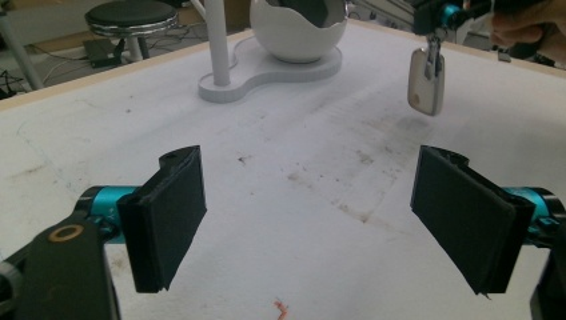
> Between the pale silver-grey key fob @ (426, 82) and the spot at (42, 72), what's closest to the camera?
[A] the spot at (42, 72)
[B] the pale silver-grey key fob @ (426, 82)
B
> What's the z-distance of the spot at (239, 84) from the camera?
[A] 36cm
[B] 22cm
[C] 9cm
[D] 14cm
A
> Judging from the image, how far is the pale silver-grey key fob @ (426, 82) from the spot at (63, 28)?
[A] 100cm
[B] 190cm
B
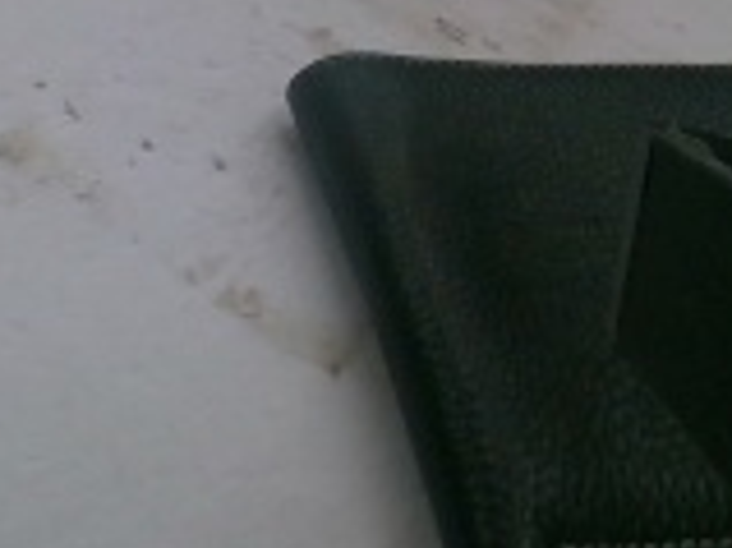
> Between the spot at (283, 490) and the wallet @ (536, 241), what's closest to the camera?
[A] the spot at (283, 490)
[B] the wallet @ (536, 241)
A
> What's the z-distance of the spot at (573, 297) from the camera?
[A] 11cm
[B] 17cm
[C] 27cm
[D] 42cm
B
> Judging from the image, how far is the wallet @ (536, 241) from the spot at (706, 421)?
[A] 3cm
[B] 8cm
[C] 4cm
B
